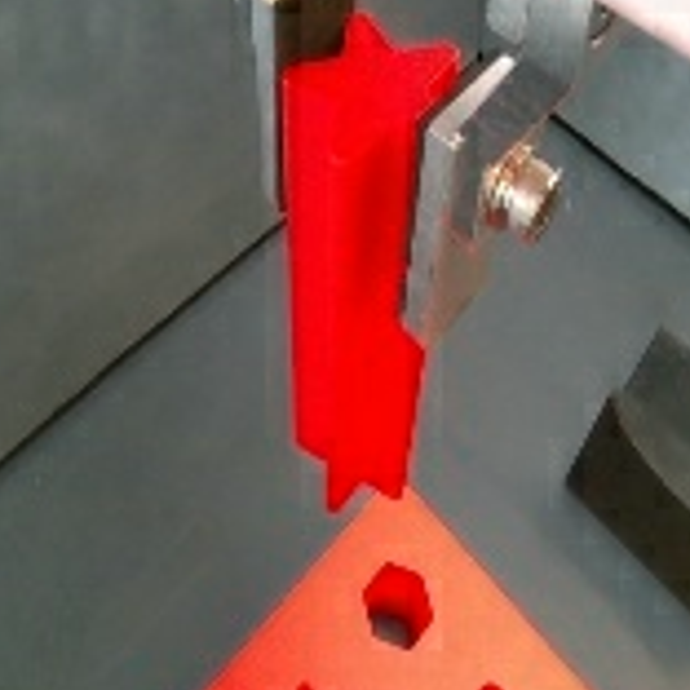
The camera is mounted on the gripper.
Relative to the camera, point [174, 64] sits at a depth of 48 cm.
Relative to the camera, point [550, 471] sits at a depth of 46 cm.
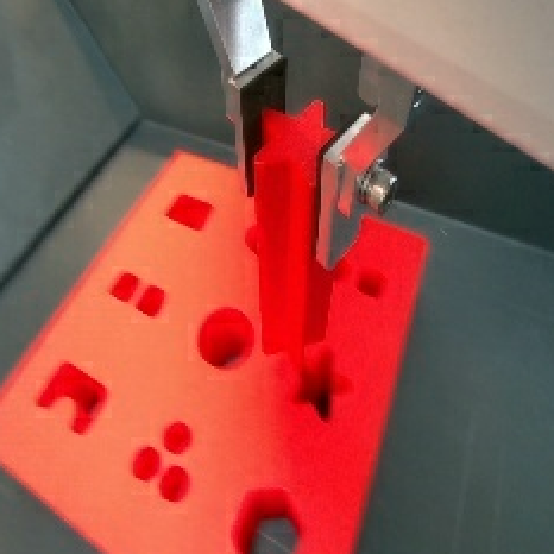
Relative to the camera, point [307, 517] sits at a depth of 19 cm.
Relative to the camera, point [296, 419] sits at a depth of 22 cm.
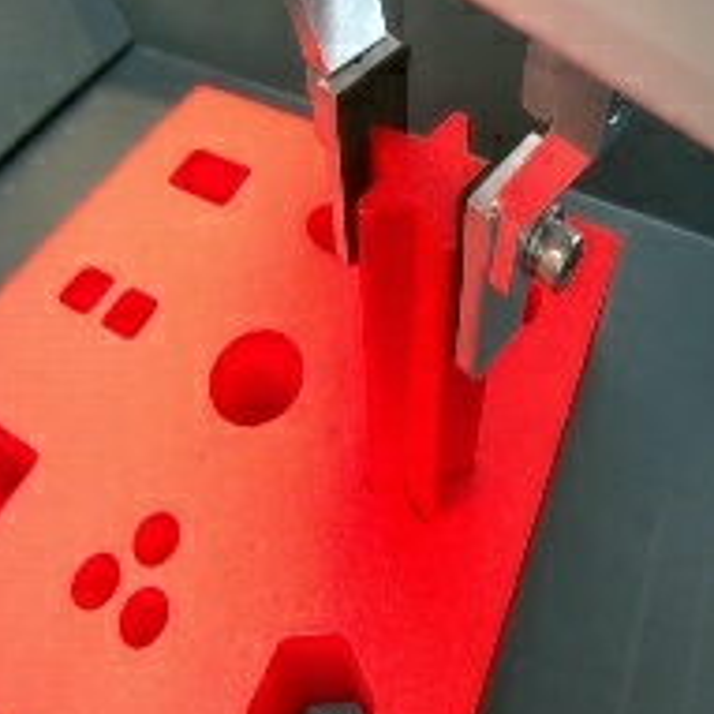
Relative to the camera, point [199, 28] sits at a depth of 41 cm.
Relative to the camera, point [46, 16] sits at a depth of 40 cm.
